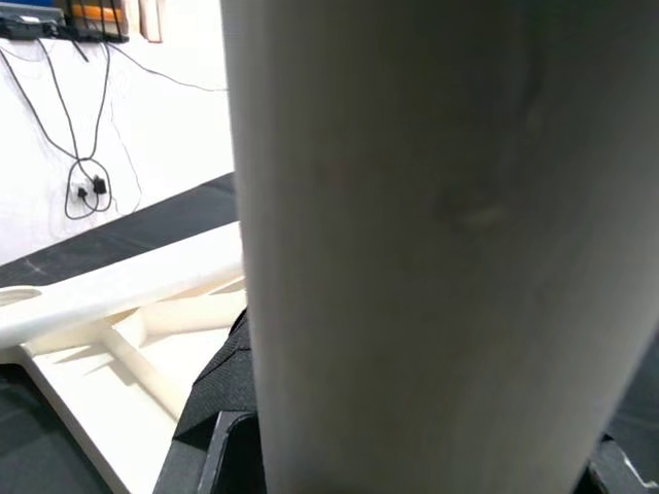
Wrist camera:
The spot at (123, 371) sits 30.6 centimetres from the camera.
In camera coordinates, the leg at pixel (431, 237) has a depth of 5.4 centimetres.
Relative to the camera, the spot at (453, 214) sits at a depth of 5.3 centimetres.
